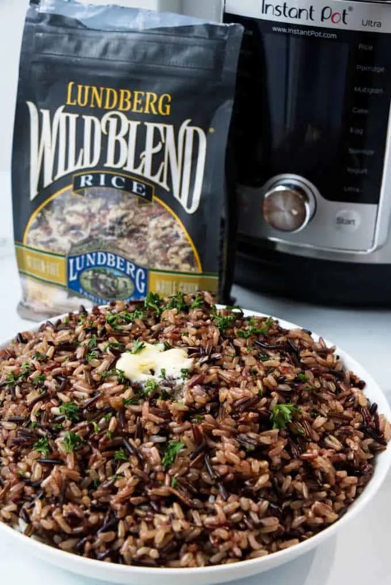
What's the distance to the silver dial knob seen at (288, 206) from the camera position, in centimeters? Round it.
About 88 cm
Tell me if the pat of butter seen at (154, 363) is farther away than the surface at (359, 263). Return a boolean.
False
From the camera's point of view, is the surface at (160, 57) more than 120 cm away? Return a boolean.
False
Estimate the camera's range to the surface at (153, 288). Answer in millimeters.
About 917 mm
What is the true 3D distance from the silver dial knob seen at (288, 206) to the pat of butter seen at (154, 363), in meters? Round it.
About 0.21 m
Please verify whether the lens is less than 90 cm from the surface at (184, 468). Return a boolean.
True
